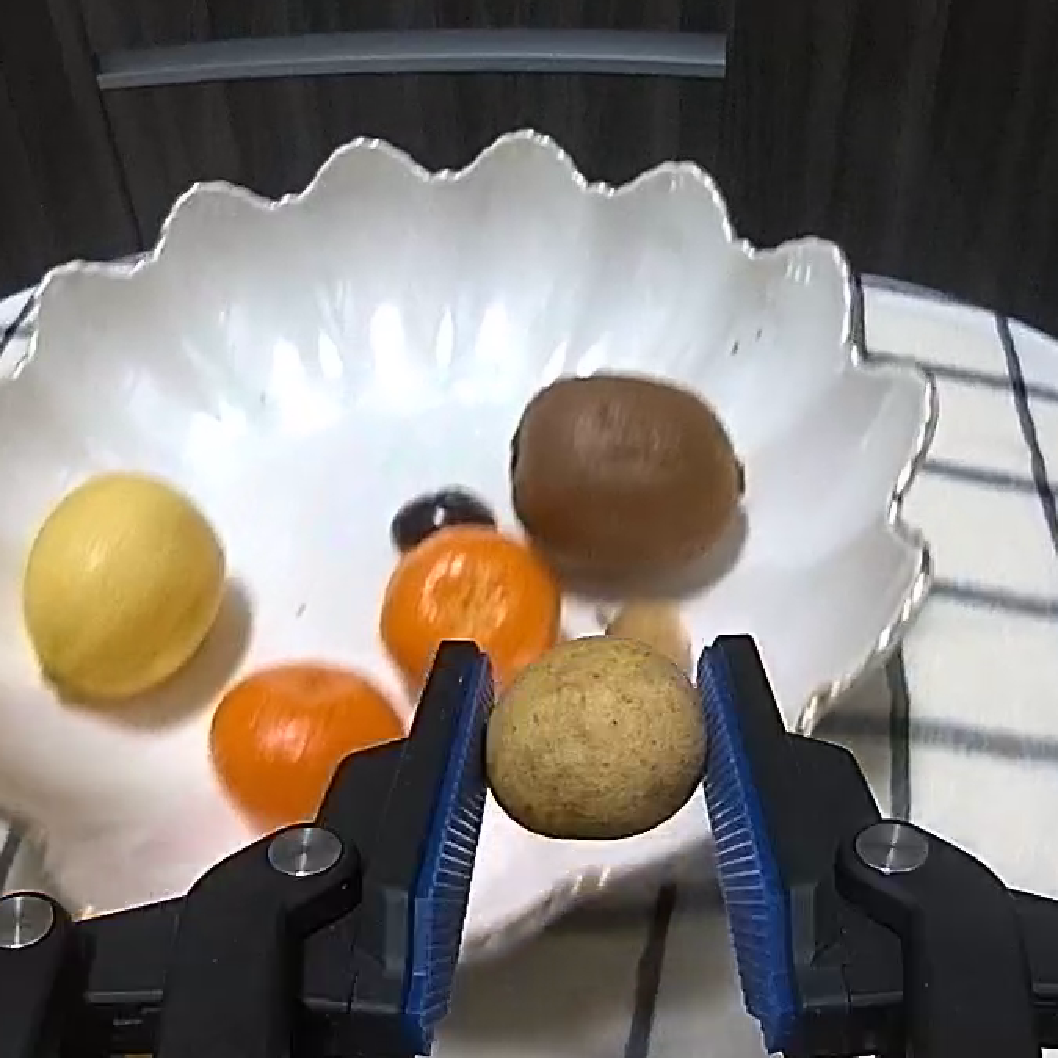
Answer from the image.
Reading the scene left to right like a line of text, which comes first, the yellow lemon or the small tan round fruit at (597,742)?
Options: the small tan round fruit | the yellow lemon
the yellow lemon
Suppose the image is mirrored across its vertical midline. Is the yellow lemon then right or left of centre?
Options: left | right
right
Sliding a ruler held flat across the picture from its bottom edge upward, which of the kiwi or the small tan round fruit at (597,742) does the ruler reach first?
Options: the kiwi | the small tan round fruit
the small tan round fruit
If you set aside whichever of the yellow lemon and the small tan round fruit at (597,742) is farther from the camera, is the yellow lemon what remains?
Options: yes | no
no
